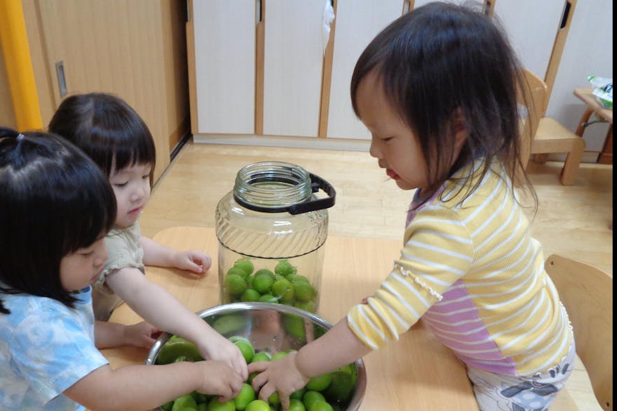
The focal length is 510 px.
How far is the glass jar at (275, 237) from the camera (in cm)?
86.4
